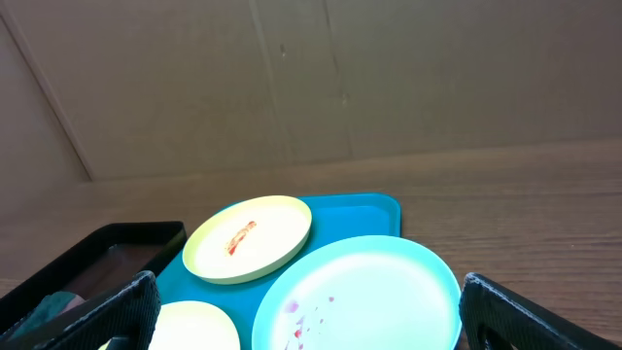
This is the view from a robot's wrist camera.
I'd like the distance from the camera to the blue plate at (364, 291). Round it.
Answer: 12in
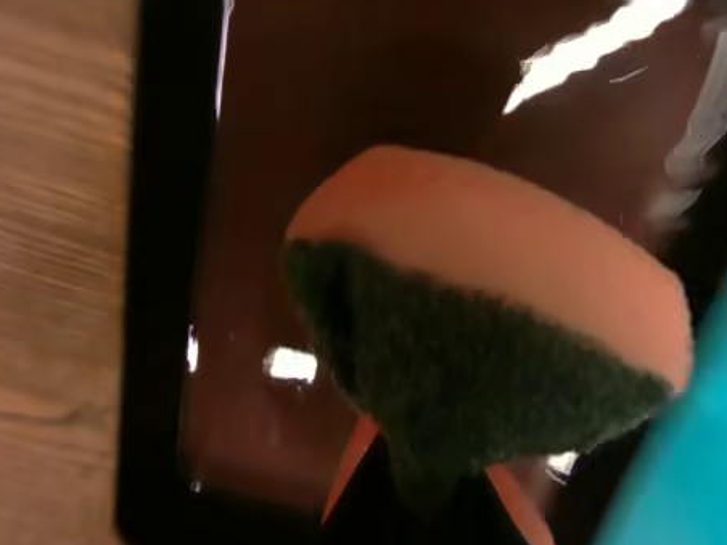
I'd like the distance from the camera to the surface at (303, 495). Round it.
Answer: 10in
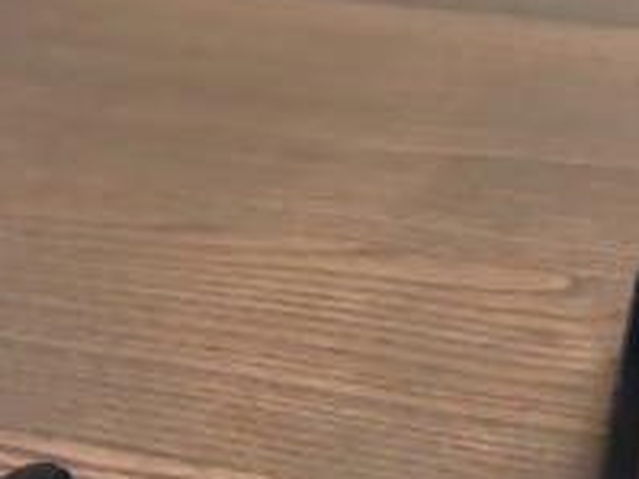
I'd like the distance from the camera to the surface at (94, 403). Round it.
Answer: 15in
